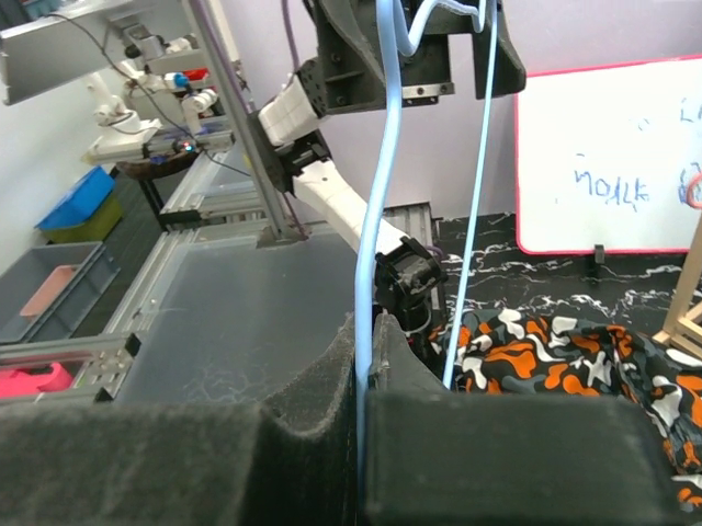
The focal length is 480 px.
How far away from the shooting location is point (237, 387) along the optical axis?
27.99 inches

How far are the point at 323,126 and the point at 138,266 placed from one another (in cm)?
180.6

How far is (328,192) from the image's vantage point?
683 millimetres

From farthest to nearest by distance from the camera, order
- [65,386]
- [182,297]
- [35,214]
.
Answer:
1. [35,214]
2. [182,297]
3. [65,386]

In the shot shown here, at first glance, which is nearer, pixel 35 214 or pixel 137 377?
pixel 137 377

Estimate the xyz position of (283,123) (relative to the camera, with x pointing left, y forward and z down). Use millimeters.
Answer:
(87, 640, -185)

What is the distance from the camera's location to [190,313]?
0.86 m

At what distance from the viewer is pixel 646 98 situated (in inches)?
27.22

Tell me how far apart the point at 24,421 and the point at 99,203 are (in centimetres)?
287.6

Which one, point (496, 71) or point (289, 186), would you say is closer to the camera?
point (496, 71)

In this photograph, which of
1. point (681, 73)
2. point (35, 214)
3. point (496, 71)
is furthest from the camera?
point (35, 214)

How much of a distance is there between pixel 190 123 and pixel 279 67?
24.81 inches

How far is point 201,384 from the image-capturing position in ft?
2.40

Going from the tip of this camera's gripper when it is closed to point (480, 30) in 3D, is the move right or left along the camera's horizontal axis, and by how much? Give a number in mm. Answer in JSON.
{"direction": "right", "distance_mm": 88}

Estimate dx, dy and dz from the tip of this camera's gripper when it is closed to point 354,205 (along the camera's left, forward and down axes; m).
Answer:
(0.000, 0.513, -0.099)

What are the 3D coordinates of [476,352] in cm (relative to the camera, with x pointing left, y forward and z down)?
(-16.3, 60.2, 11.6)

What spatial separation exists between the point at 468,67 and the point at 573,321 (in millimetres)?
446

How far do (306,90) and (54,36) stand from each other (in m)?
0.53

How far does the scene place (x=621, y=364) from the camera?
1.700 ft

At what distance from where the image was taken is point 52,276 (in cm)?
228.9

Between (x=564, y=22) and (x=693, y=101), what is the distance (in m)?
0.23

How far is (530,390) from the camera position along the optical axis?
529mm

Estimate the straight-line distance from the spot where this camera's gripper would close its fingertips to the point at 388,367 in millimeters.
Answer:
54

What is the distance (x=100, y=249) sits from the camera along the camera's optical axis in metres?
2.32

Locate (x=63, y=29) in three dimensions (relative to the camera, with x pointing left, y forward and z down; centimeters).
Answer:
(45.0, 79.1, -36.8)

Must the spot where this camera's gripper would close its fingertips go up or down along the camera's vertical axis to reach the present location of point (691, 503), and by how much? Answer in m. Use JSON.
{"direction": "down", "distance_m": 0.206}

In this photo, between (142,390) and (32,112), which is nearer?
(142,390)
